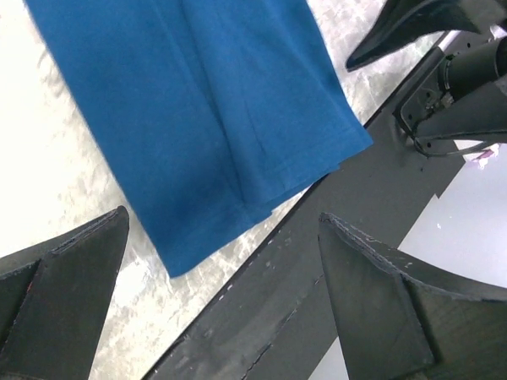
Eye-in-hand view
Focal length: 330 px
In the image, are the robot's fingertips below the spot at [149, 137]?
Yes.
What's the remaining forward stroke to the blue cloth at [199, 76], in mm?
155 mm.
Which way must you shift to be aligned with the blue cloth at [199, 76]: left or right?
Left.
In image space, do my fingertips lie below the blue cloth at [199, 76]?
Yes.
